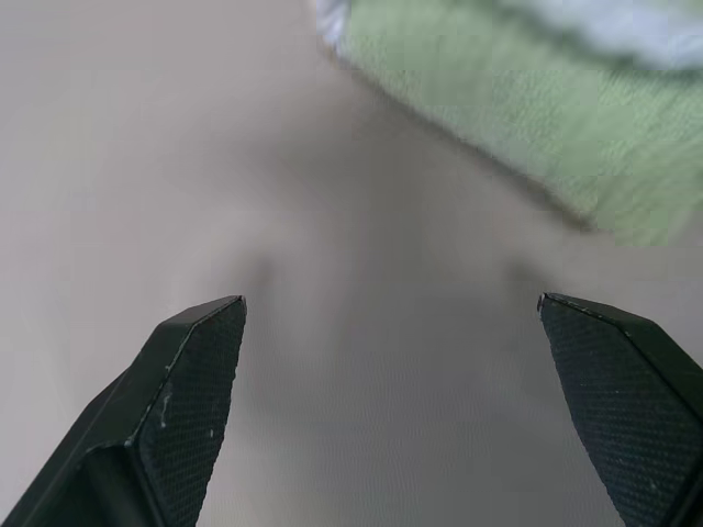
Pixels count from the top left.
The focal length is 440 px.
Depth estimate for pixel (187, 433), please. Answer in cm. Answer in JSON. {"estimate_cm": 6.8}
distance camera pixel (555, 155)
Answer in cm. Answer in JSON. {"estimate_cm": 11.6}
Distance of pixel (314, 233) relative to pixel (270, 296) in cm? Answer in JSON. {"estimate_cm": 2.5}
What's the extra depth of pixel (314, 233) beyond pixel (528, 99) in cm? Answer in JSON. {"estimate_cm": 2.5}
